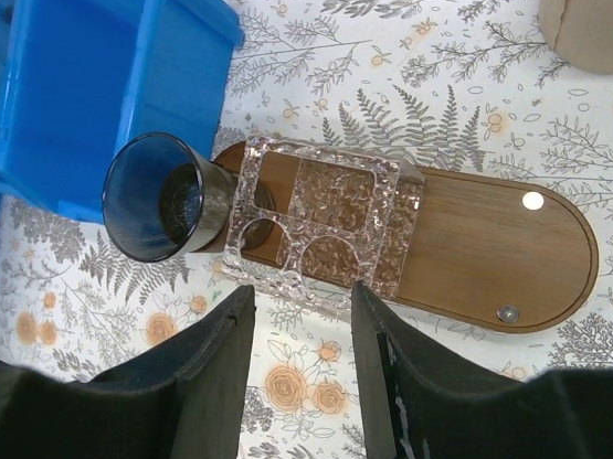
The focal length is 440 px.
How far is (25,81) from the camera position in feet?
1.233

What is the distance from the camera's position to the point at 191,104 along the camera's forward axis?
0.377 meters

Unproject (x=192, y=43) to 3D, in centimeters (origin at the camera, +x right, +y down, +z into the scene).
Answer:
(-9.5, -15.4, 36.1)

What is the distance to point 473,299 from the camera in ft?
0.969

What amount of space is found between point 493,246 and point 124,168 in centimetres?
25.4

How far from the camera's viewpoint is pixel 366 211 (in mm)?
254

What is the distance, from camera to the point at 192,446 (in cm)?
7.0

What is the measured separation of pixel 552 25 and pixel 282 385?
34.0 cm

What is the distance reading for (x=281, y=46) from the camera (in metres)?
0.395

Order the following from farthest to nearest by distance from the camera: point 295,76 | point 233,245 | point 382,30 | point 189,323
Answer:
point 189,323, point 295,76, point 382,30, point 233,245

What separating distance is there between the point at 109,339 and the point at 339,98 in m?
0.349

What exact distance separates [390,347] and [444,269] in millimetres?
228

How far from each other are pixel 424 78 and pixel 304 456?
1.083 ft

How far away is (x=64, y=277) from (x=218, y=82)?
29.5cm

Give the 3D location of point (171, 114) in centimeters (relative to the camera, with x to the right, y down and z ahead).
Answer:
(-11.1, -9.5, 35.8)

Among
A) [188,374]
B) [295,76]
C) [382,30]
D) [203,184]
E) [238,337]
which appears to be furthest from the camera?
[295,76]

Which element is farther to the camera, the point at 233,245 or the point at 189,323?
the point at 189,323

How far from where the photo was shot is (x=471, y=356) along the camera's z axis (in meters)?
0.319

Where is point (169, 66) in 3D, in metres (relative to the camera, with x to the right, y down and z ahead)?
(-0.108, -0.128, 0.343)

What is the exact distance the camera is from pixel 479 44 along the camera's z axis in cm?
32.5

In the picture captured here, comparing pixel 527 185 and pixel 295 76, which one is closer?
pixel 527 185

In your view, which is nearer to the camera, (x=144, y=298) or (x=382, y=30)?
(x=382, y=30)

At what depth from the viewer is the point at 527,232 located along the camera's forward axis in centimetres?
28.3
